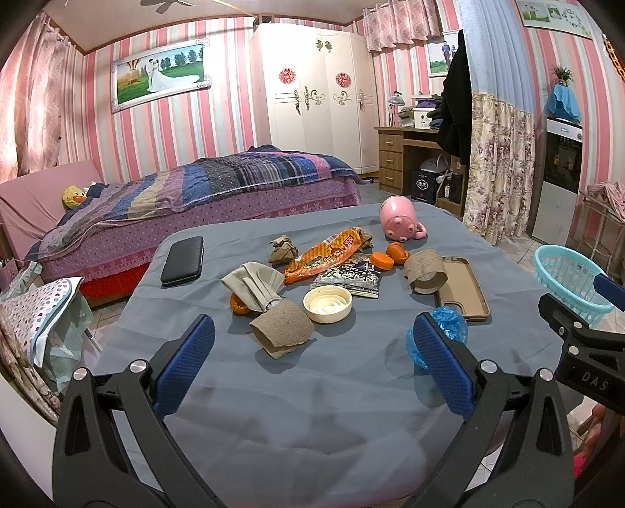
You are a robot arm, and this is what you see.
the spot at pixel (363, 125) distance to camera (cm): 286
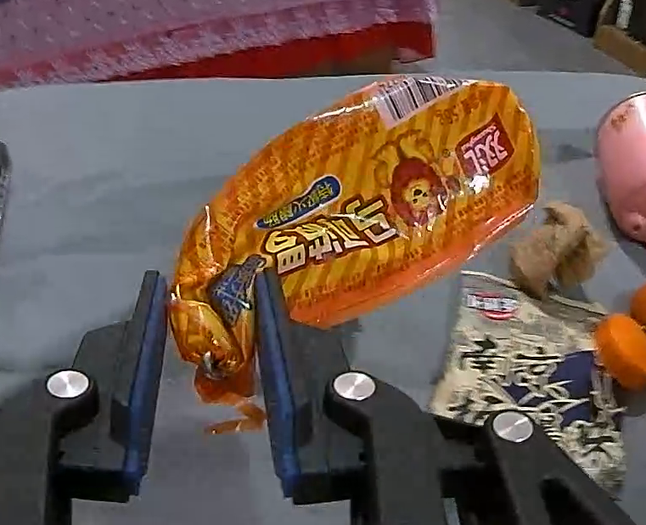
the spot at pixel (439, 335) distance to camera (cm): 24
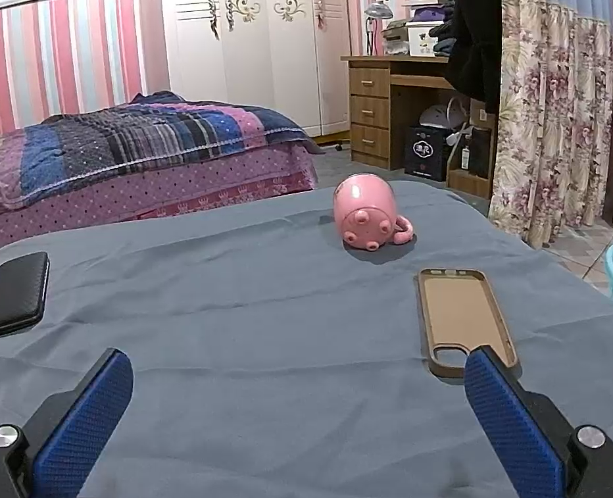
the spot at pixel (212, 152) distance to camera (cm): 128
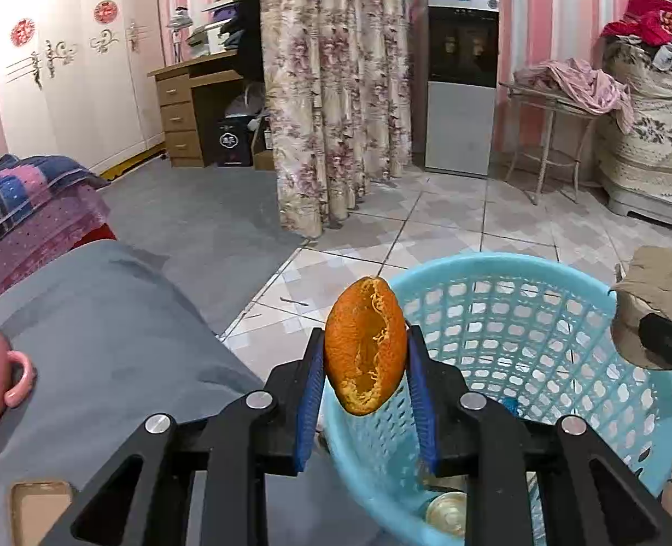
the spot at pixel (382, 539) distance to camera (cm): 12
